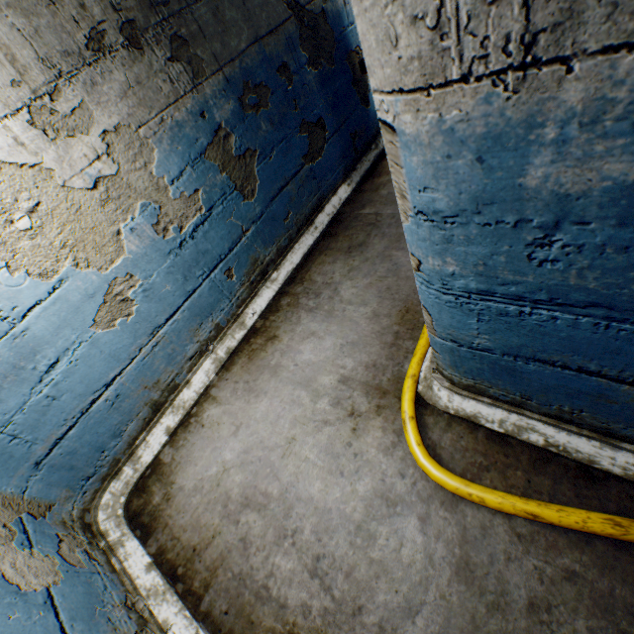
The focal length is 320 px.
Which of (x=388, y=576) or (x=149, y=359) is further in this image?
(x=149, y=359)

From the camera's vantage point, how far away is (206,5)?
82.3 inches

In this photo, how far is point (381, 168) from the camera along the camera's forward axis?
3736 millimetres

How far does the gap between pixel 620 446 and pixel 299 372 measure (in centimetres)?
174

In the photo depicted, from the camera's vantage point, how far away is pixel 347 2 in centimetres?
309

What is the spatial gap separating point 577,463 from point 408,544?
0.86 meters

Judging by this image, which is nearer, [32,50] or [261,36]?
[32,50]

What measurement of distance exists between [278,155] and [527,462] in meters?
2.84

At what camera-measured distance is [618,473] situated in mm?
1341

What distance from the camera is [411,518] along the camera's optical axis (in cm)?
156

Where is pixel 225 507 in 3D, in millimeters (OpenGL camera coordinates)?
(-563, -1171, -1947)

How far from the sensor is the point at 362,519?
1633mm

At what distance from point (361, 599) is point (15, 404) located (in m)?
2.05

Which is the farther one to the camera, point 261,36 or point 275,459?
point 261,36

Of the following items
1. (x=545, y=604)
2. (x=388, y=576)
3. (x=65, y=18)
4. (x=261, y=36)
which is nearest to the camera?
(x=545, y=604)

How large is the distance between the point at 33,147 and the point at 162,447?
2025mm

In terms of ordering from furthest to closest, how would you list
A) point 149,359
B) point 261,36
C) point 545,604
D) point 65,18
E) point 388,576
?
point 261,36
point 149,359
point 65,18
point 388,576
point 545,604

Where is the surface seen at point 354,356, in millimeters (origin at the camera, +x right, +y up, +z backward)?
(266, -280, -2268)

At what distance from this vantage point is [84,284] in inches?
73.9

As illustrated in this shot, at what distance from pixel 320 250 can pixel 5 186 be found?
2.28 metres

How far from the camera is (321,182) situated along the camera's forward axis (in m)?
3.33

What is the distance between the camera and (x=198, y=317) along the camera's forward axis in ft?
8.27

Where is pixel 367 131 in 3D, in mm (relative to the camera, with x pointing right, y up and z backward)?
(596, 2213, -3777)
